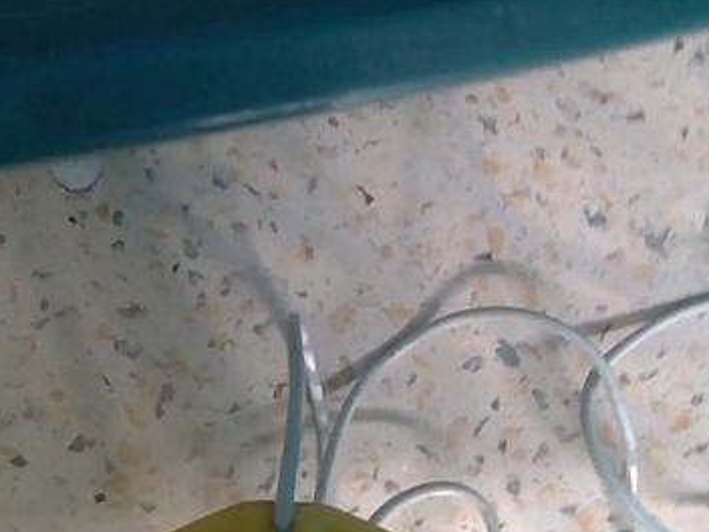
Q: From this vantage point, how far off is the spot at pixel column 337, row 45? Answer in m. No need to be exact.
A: 0.05
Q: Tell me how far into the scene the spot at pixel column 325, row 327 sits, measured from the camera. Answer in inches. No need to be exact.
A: 5
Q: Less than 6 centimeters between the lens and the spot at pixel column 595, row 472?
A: No
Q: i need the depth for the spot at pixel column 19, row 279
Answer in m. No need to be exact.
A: 0.11
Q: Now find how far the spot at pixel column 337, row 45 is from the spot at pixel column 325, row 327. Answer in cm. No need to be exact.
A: 7
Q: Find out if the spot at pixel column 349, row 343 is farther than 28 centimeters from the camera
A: No
